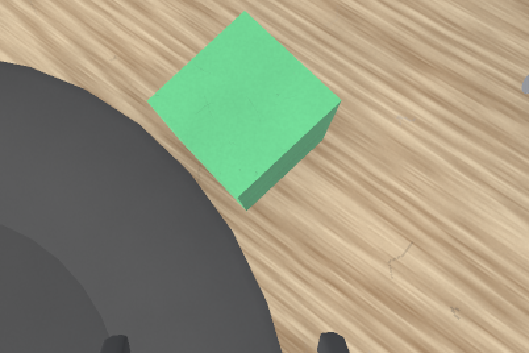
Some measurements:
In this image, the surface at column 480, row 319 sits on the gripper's right.
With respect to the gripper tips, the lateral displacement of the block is 0.6 centimeters to the right.
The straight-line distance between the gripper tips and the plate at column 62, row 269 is 5.9 centimeters.
